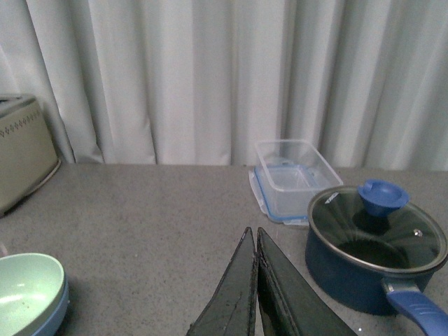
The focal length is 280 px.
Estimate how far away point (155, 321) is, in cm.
34.5
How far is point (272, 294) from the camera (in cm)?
7.2
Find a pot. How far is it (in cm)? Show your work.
Location: (362, 274)
Opposite edges: (376, 180), (376, 313)
Apparent size = 313 - 180 = 133 px
Real size ~ 16.9 cm
Depth = focal length * real size / apparent size = 280 * 16.9 / 133 = 35.6 cm
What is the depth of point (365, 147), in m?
0.686
